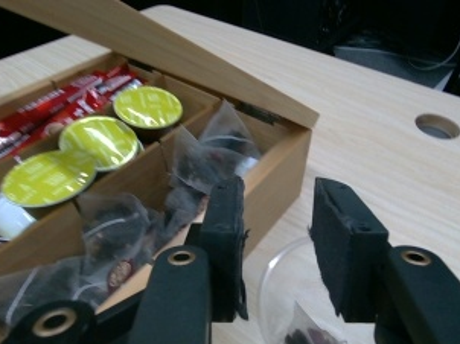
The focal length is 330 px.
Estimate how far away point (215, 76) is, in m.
0.140
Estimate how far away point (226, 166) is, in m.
0.229
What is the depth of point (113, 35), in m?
0.103
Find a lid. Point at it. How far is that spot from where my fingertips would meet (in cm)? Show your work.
Where the fingertips would meet: pixel (275, 207), depth ~ 11.2 cm
Lid: pixel (102, 20), depth ~ 9.9 cm
Ahead = object depth - fingertip depth = 9.9 - 11.2 = -1.3 cm
Right of the fingertips ~ -5.3 cm
Down from the fingertips ~ -5.7 cm
Total distance = sqrt(ahead**2 + right**2 + down**2) = sqrt((-1.3)**2 + (-5.3)**2 + (-5.7)**2) = 7.9 cm
